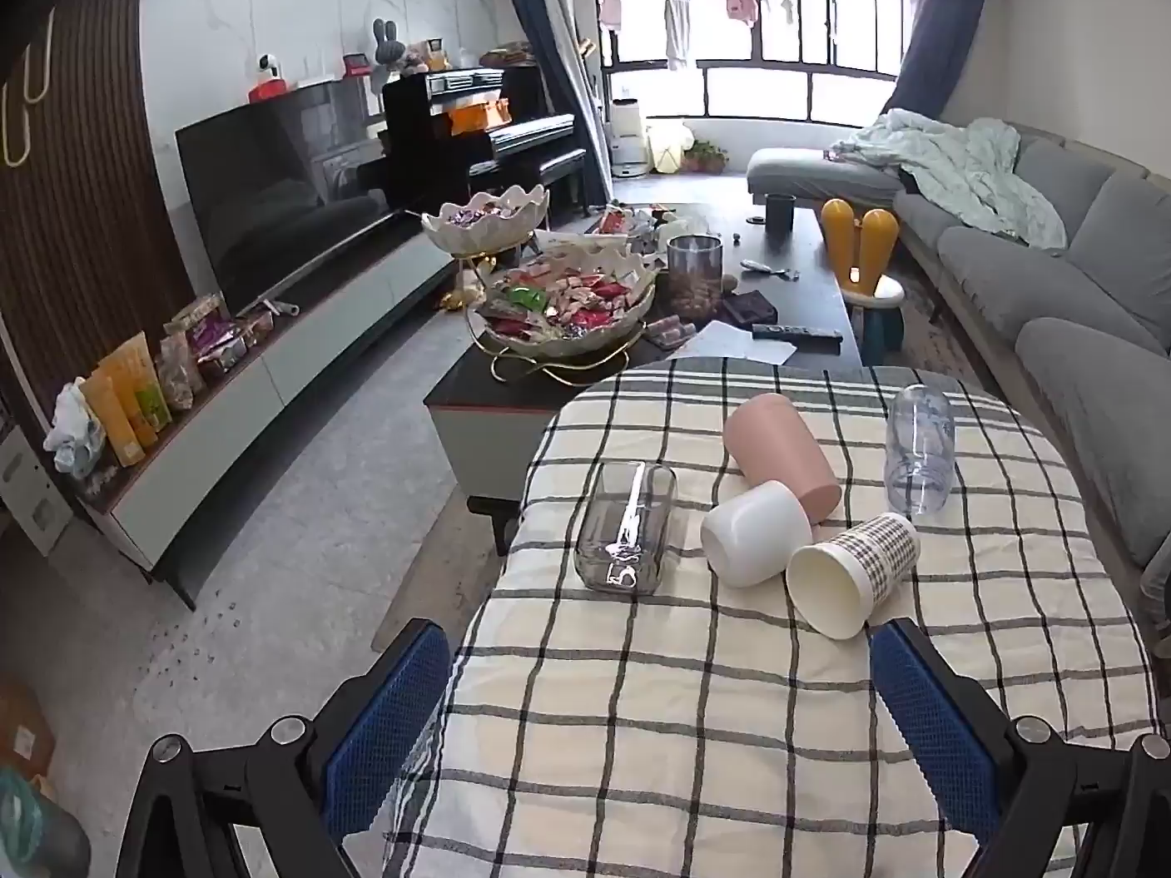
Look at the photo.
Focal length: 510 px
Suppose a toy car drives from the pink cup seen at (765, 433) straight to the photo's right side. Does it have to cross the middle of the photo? no
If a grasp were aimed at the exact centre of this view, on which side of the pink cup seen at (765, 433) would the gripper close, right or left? left
